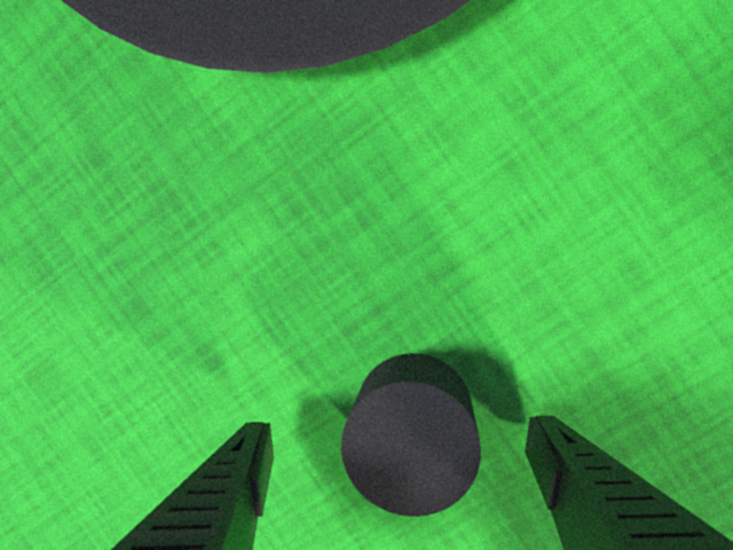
front-most of pixel (x=415, y=457), pixel (x=356, y=375) = pixel (x=415, y=457)
real distance the cap seen at (x=411, y=437) to pixel (x=299, y=427) = 47 millimetres
3D dist pixel (x=620, y=191) to pixel (x=152, y=296) = 141 millimetres
camera range to the cap seen at (x=411, y=437) = 130 millimetres
camera-to-pixel (x=152, y=296) distance = 166 millimetres
pixel (x=299, y=427) camera distance = 164 millimetres
pixel (x=570, y=241) to pixel (x=326, y=377) dist = 81 millimetres
direct distance pixel (x=356, y=375)–pixel (x=415, y=457) = 36 millimetres
